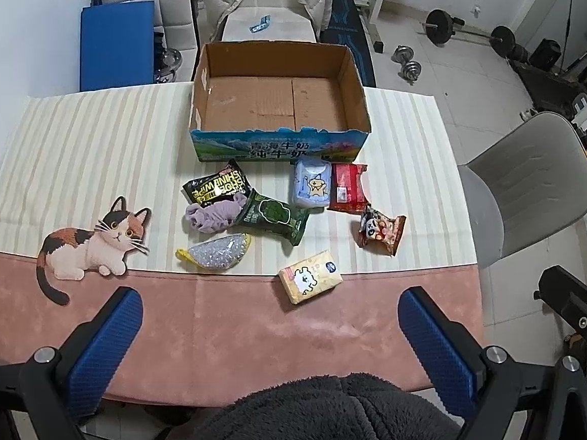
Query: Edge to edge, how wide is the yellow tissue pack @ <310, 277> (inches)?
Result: Close to 2.5 in.
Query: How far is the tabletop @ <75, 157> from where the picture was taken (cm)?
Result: I'd say 60.8 cm.
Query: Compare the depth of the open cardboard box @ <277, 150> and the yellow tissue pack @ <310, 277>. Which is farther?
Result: It's the open cardboard box.
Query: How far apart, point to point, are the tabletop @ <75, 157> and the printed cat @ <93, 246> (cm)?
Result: Straight line: 22.6 cm.
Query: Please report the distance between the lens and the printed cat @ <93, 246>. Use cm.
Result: It's about 53.3 cm away.
